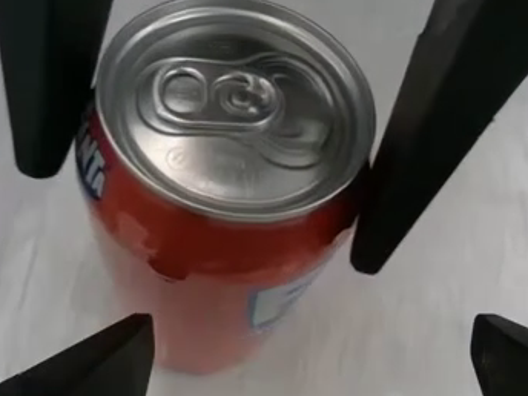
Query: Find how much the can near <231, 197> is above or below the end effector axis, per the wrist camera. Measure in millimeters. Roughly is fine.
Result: up: 35
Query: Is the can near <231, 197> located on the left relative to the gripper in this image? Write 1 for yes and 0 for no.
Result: 1
